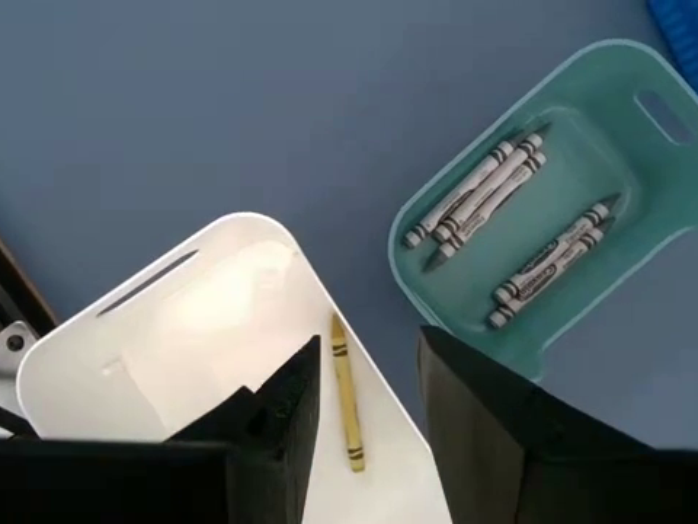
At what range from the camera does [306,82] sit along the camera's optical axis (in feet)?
0.88

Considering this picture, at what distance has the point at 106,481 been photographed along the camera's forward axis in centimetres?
3.4

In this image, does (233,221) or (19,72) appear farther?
(19,72)

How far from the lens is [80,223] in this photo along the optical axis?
264 mm

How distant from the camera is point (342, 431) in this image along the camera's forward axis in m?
0.28

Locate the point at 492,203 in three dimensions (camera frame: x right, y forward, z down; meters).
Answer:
(0.079, 0.268, -0.033)

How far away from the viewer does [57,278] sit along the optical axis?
265 mm

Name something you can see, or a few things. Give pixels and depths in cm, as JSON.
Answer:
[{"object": "teal tray", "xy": [659, 173], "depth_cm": 26.0}, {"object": "white tray", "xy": [179, 335], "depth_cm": 26.7}, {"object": "yellow crayon", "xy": [345, 393], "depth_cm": 27.4}]

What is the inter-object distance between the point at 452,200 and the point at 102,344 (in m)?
0.21

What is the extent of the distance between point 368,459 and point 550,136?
21.5cm

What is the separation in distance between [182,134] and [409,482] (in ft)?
0.80

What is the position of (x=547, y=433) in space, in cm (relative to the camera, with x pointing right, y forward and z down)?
(2.5, 6.2, 2.2)

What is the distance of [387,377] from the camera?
279 millimetres

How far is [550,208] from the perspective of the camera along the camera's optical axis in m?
0.28

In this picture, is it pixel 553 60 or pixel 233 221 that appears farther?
pixel 553 60

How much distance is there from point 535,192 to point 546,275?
0.155ft

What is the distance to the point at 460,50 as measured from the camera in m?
0.27
